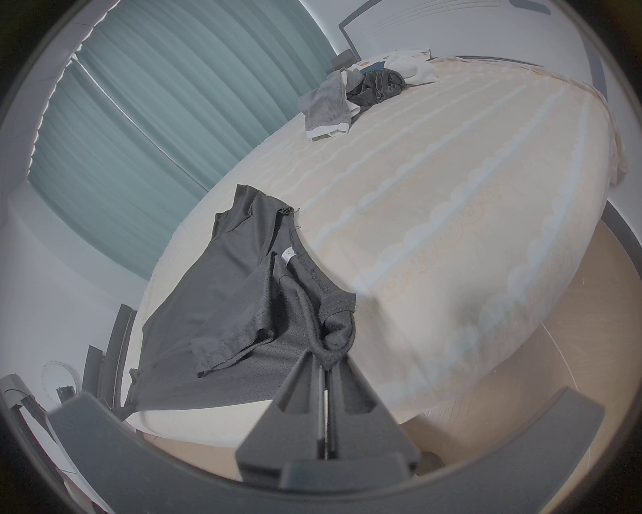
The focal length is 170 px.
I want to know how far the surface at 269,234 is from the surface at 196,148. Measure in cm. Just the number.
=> 163.6
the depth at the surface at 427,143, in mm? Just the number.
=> 176
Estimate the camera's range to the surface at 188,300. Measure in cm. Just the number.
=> 27.3
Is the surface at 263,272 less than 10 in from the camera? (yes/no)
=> yes
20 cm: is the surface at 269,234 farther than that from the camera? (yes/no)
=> yes
